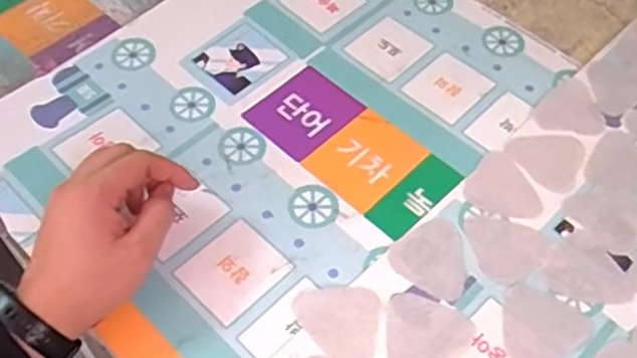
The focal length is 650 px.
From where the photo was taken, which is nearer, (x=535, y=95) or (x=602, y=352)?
(x=602, y=352)

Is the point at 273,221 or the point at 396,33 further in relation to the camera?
the point at 396,33

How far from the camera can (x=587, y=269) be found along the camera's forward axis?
1.589 ft

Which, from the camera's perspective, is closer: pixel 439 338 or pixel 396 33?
pixel 439 338

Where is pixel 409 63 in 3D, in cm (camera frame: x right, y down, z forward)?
(8.4, -10.6, 60.4)

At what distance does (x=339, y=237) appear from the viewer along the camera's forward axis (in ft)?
1.64

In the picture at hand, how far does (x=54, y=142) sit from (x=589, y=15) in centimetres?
50.6

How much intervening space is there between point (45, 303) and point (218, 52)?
285 mm

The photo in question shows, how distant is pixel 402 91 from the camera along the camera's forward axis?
58.5cm

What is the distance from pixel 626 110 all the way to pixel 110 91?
1.490 ft

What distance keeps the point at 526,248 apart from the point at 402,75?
196mm

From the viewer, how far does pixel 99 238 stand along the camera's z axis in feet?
1.35

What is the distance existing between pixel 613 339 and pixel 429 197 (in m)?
0.17

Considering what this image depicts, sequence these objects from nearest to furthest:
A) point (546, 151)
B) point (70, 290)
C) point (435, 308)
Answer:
point (70, 290) < point (435, 308) < point (546, 151)

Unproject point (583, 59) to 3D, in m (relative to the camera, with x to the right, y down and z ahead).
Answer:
(0.244, -0.110, 0.602)

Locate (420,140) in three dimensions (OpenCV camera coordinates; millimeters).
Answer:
(86, -33, 551)

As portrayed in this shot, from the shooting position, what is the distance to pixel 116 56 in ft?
2.00

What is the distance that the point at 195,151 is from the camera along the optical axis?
545 millimetres

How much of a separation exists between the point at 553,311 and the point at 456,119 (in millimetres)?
184

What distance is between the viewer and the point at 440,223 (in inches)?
19.88

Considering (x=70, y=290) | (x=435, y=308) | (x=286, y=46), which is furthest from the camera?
(x=286, y=46)

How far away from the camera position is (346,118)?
56.7 cm

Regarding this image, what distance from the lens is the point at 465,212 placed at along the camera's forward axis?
1.676 feet
